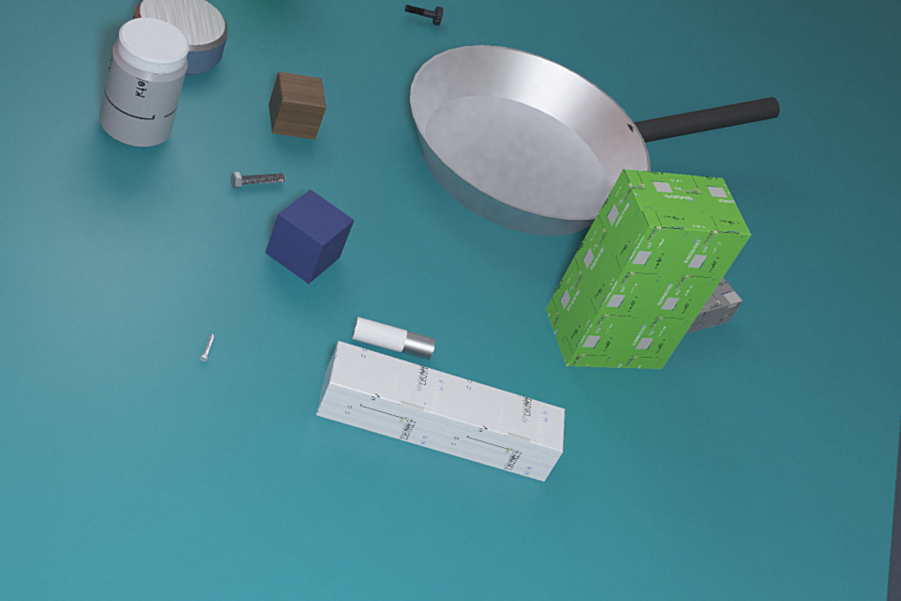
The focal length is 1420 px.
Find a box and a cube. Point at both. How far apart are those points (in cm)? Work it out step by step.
Box: at (646, 269), depth ~ 111.3 cm
Cube: at (297, 105), depth ~ 124.7 cm
Gap in the image plane ~ 32.5 cm
Depth gap = 124.7 - 111.3 = 13.4 cm
Straight-line distance = sqrt(gap in the image plane**2 + depth gap**2) = sqrt(32.5**2 + 13.4**2) = 35.2 cm
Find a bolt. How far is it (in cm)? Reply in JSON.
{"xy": [427, 13], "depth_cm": 145.6}
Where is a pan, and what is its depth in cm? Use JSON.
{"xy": [538, 136], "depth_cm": 138.8}
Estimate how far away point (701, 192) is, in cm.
112.6
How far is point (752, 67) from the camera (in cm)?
162.0
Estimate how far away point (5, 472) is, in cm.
94.4
